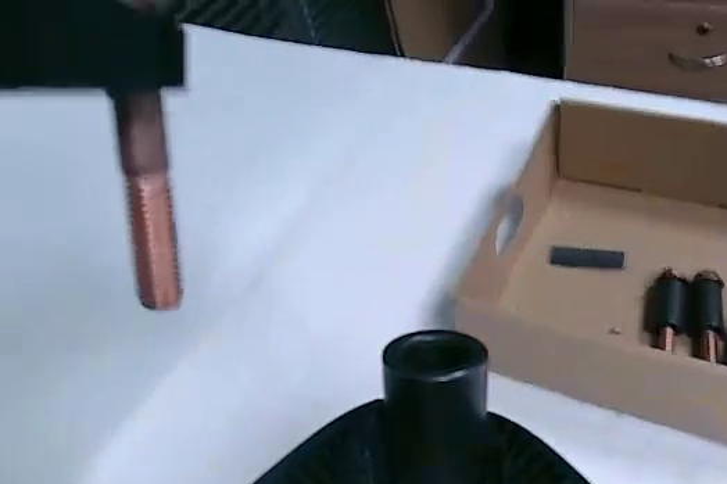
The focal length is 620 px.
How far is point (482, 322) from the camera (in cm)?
34.9
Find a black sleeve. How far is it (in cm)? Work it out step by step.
Pixel: (433, 418)
Endpoints: (378, 439), (489, 431)
Size in pixels = √((489 - 378)² + (439 - 431)²) = 111 px
Real size ≈ 2.4 cm
Distance = focal length · real size / size in pixels = 620 · 2.4 / 111 = 13.4 cm
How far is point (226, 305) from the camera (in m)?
0.457
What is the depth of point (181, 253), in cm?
49.4
